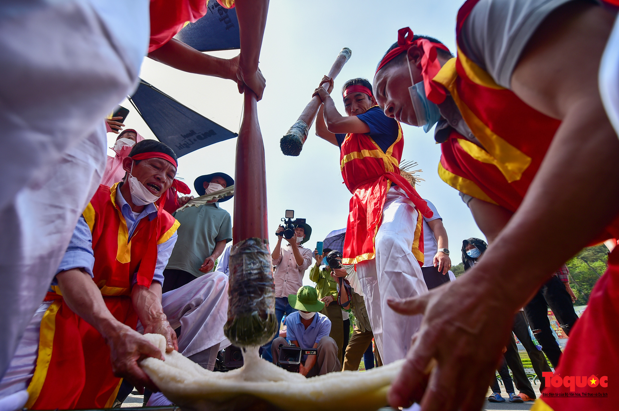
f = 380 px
The dark trousers near (541, 320): more than 6 m from the lens or not?
1: No
2: Yes
1
Please determine how far apart the white trousers near (392, 277) and the black umbrella near (176, 121) are.
1: 2.42 m
2: 1.26 m
3: 8.93 m
4: 4.65 m
1
Depth reading at the black umbrella near (176, 121)?
1: 1.55 m
2: 3.40 m
2
